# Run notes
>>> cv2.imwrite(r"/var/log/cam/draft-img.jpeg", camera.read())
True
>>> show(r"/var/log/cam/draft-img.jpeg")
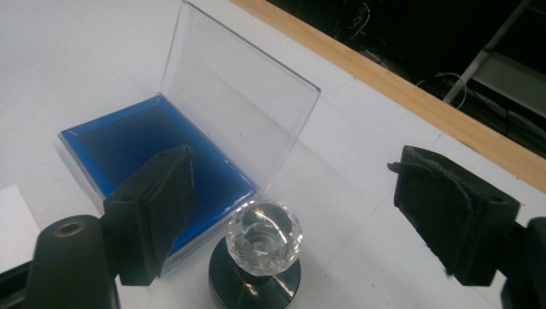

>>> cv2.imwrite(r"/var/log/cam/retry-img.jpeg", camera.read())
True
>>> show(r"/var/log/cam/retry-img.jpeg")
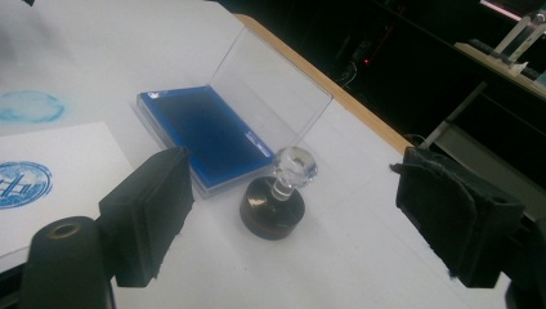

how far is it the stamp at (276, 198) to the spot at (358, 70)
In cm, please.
192.6 centimeters.

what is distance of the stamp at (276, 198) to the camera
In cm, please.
22.6 centimeters.

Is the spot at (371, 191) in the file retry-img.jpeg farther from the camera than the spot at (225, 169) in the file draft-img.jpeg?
Yes.

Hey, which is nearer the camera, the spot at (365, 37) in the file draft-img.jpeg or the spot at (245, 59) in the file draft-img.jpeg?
The spot at (245, 59) in the file draft-img.jpeg.

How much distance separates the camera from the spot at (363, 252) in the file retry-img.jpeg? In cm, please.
25.7 centimeters.

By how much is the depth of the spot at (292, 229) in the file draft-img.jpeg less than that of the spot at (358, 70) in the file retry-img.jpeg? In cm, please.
182.5 centimeters.

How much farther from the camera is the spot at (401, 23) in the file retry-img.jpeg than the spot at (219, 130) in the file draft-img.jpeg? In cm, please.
80.3 centimeters.

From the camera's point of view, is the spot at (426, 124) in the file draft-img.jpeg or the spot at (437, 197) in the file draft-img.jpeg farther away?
The spot at (426, 124) in the file draft-img.jpeg.

